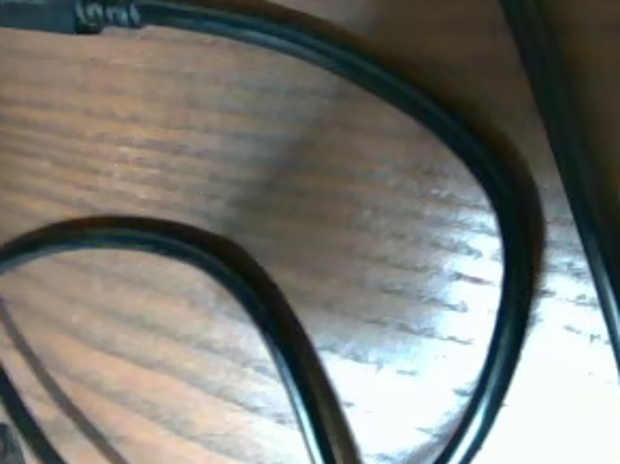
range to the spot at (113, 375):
6 in
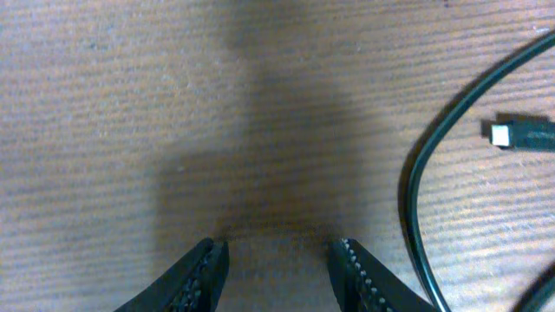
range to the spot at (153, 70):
4 in
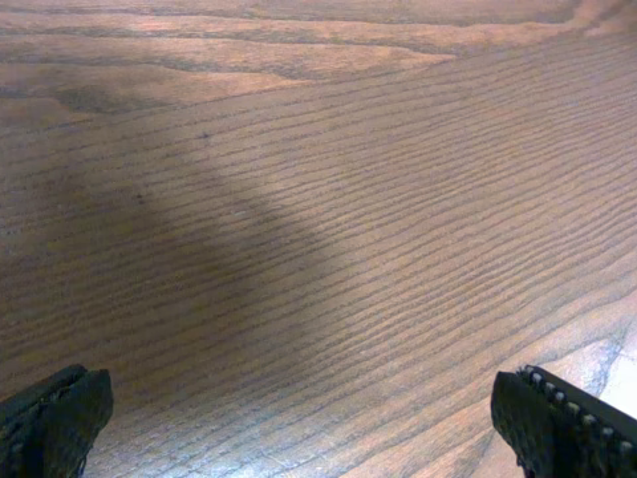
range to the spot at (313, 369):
7 in
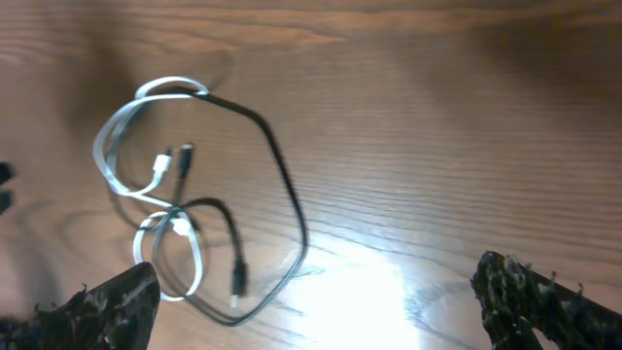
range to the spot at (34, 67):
16 in
